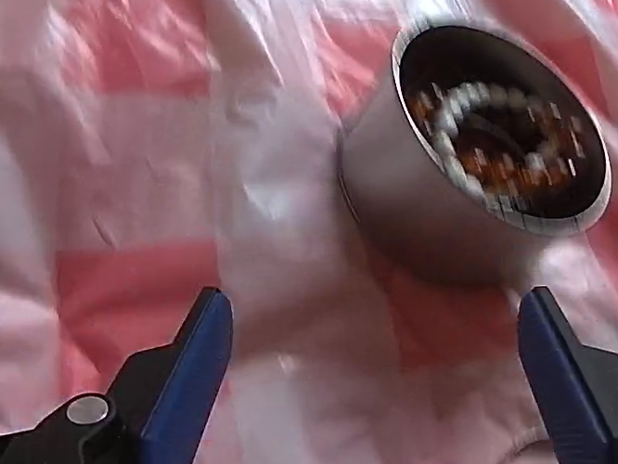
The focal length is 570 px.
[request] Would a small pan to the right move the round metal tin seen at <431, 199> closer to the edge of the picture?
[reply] No
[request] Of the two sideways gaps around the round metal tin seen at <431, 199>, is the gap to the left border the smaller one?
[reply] No
